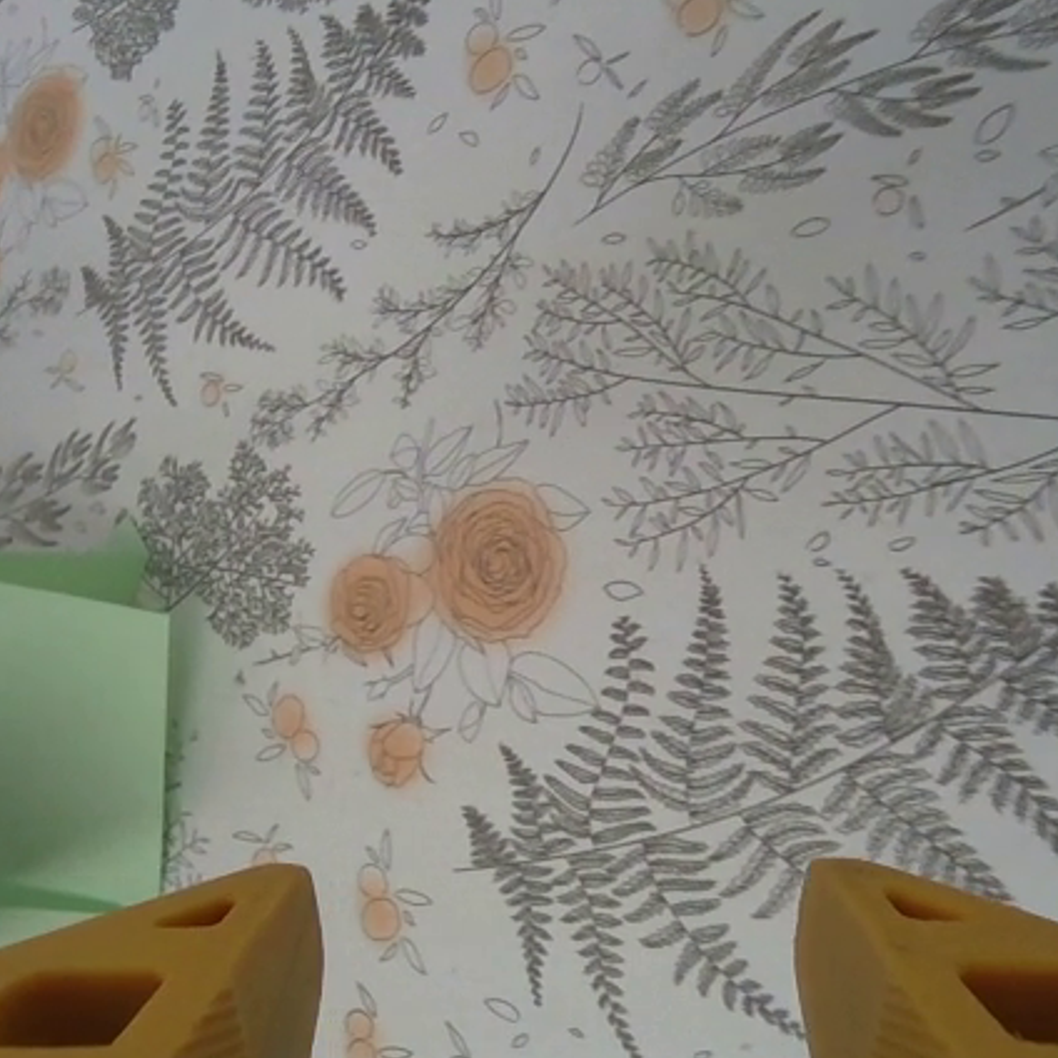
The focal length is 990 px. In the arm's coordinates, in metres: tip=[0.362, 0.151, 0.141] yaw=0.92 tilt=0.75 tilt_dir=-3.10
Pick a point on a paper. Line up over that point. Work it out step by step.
Paper: at (16, 662)
Spot straight below the gripper: (869, 770)
Offset right in the picture ≈ -0.235 m
Offset up in the picture ≈ 0.022 m
Picture right, in the arm's axes = (cos(yaw), sin(yaw)) = (cos(0.92), sin(0.92)) = (0.606, 0.796)
Picture up, in the arm's axes = (-sin(yaw), cos(yaw)) = (-0.796, 0.606)
Move = offset right × picture right + offset up × picture up = -0.235 × (0.606, 0.796) + 0.022 × (-0.796, 0.606) = (-0.160, -0.174) m
Target = tip + move = (0.362, 0.151) + (-0.160, -0.174) = (0.202, -0.023) m
Distance to move = √((-0.160)² + (-0.174)²) = 0.236 m
Lined up before the move (within 0.02 m)? 0.236 ≥ 0.02, so no
